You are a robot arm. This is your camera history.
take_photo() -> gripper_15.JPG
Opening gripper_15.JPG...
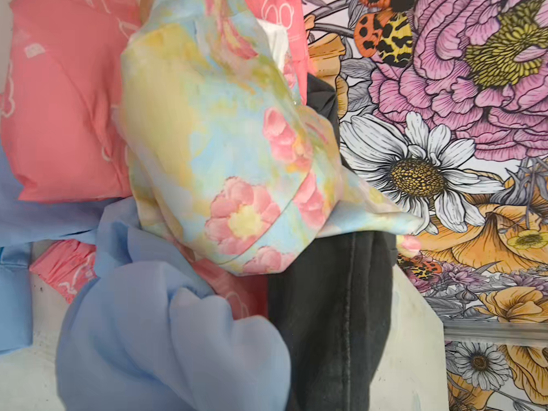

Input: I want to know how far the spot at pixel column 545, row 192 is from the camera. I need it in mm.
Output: 484
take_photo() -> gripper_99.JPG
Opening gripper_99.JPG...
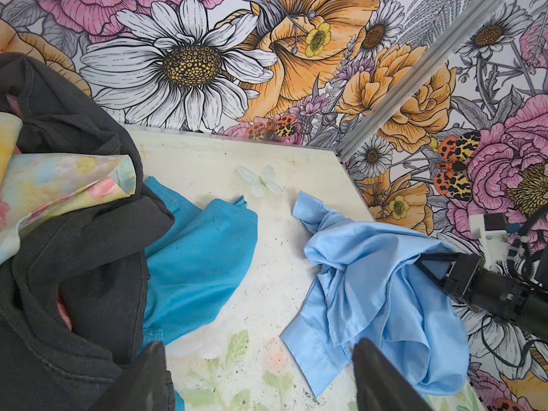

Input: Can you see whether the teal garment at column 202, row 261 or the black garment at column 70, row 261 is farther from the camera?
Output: teal garment
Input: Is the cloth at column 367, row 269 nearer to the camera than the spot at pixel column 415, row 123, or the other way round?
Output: cloth at column 367, row 269
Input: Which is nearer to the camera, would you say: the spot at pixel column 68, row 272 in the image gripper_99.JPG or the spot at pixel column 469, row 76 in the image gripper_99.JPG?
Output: spot at pixel column 68, row 272 in the image gripper_99.JPG
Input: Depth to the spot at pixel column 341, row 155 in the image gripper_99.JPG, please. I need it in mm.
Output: 929
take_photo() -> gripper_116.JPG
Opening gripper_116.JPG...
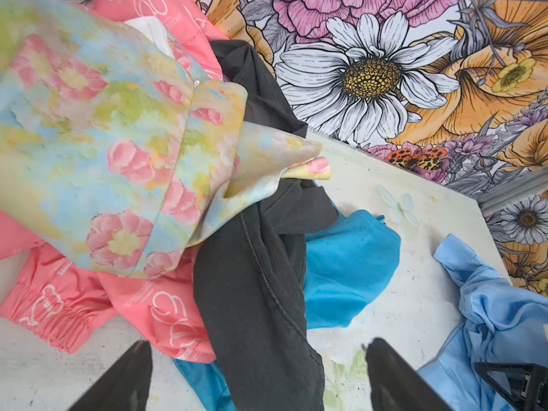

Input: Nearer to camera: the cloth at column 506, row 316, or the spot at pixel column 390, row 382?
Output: spot at pixel column 390, row 382
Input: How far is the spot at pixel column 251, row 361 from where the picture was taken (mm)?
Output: 218
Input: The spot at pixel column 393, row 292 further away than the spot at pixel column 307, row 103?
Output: Nope
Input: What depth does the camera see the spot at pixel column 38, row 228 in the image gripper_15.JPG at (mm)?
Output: 188
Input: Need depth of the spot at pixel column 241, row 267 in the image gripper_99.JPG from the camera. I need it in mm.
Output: 431
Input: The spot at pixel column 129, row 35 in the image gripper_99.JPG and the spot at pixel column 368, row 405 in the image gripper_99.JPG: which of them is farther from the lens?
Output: spot at pixel column 129, row 35 in the image gripper_99.JPG
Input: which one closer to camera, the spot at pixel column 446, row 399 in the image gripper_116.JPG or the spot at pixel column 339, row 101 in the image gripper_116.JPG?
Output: spot at pixel column 446, row 399 in the image gripper_116.JPG
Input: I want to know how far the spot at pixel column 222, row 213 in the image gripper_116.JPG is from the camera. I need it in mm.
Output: 216
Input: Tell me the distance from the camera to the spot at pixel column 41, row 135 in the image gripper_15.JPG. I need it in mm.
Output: 163
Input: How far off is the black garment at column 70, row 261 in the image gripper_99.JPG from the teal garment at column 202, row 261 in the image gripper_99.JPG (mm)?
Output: 194
